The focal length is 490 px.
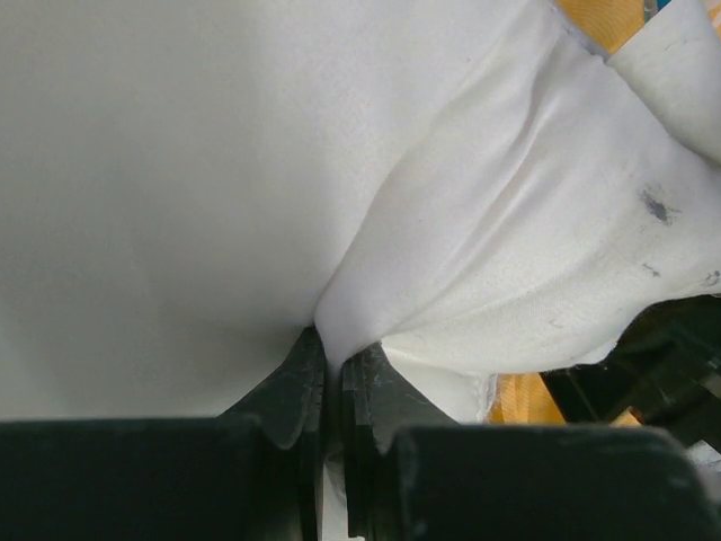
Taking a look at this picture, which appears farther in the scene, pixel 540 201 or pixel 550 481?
pixel 540 201

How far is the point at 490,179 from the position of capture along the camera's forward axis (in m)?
0.126

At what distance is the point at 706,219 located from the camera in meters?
0.150

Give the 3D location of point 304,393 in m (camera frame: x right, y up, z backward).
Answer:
(-0.010, -0.023, -0.088)

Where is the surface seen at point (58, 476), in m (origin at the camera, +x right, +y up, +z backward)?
(-0.019, -0.013, -0.030)

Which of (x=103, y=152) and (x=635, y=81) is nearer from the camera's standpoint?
(x=103, y=152)

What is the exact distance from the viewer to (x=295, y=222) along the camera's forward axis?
0.120m

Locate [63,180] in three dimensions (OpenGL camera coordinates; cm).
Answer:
(-7.1, 2.1, -11.3)

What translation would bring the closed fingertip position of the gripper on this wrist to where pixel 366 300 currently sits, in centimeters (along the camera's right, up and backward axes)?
(0.7, 1.3, 2.9)

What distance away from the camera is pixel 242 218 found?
119mm

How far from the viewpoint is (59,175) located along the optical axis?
0.368 feet

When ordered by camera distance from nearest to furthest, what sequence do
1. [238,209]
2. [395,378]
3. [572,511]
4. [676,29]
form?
[572,511] → [395,378] → [238,209] → [676,29]

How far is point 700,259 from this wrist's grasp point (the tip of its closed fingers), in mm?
112

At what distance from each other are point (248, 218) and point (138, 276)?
1.32 inches

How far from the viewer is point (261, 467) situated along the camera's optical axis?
0.132 ft

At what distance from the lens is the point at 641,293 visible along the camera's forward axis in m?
0.148

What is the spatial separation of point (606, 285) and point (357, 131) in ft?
0.285

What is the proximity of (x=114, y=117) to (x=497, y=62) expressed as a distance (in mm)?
92

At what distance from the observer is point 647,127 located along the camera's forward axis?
0.149 meters

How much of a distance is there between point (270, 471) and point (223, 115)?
89 millimetres

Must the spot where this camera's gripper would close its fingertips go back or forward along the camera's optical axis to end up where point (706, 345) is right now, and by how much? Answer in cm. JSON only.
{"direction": "forward", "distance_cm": 2.3}

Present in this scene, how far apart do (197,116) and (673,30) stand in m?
0.144

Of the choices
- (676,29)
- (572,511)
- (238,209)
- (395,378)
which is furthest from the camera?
(676,29)

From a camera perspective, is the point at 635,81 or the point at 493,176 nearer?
the point at 493,176

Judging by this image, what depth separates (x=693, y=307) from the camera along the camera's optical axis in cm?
17.8

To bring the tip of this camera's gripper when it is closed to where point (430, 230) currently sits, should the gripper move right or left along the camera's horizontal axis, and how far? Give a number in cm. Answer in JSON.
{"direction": "right", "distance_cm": 2.3}

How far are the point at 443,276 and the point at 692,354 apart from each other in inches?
4.46
